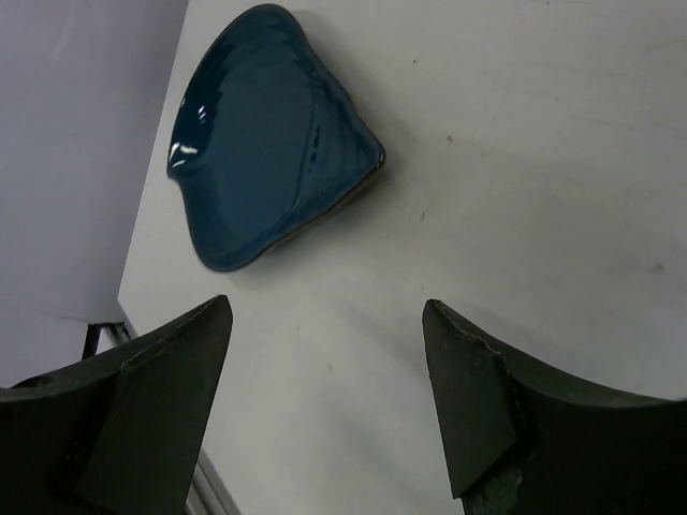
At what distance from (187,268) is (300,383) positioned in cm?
16.9

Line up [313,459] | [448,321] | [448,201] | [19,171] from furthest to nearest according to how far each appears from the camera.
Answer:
[19,171] → [313,459] → [448,201] → [448,321]

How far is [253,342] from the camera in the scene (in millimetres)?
282

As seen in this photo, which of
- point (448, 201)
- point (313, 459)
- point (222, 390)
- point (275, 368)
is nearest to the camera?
point (448, 201)

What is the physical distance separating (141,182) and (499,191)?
1.391 ft

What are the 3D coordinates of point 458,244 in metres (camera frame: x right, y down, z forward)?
(0.049, -0.009, 0.180)

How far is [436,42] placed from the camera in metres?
0.195

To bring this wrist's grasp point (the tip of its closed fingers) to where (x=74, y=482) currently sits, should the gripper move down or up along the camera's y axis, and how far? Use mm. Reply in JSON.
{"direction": "down", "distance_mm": 19}

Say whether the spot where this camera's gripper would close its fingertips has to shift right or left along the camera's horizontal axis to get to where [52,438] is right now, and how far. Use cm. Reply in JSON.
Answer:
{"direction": "left", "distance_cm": 3.6}

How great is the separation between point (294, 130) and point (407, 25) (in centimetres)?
8.0

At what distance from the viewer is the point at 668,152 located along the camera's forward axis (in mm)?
130

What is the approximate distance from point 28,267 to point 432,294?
1.458 ft

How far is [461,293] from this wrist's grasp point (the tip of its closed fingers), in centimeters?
6.3

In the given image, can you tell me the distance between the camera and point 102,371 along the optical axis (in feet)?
0.271

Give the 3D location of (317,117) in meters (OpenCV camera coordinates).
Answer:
(-0.014, -0.076, 0.219)

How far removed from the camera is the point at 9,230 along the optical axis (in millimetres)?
411

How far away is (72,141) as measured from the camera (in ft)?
1.356

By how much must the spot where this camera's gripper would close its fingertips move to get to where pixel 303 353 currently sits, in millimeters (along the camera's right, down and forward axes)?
(-17, 36, 96)

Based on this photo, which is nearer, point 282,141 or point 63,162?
point 282,141

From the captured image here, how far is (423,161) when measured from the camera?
0.640ft

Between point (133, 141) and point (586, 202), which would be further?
point (133, 141)

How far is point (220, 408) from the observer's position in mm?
306

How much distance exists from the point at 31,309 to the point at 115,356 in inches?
18.30

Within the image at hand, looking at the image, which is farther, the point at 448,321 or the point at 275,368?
the point at 275,368

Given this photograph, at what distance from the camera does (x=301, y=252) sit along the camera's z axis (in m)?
0.253

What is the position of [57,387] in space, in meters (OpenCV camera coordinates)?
(-0.048, 0.021, 0.070)
